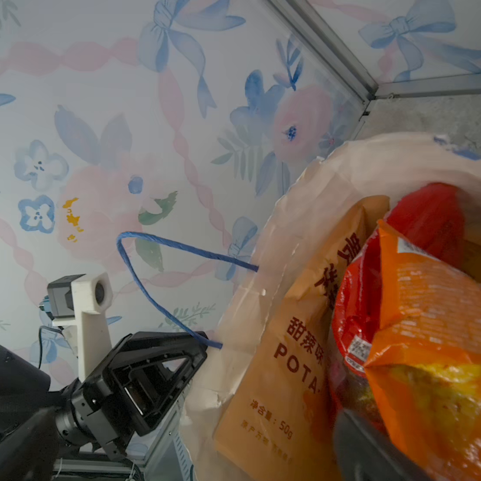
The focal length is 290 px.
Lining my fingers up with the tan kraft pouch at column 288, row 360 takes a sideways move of 6.5 centimetres to the right.
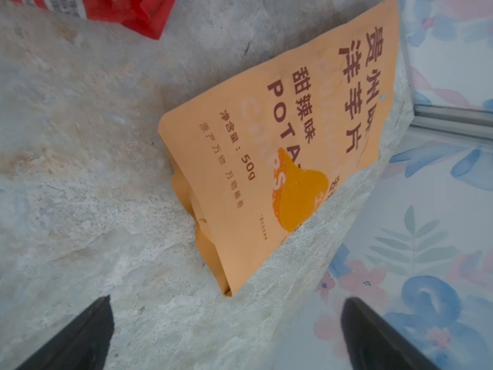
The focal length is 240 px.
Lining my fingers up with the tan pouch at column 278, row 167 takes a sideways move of 3.1 centimetres to the right.
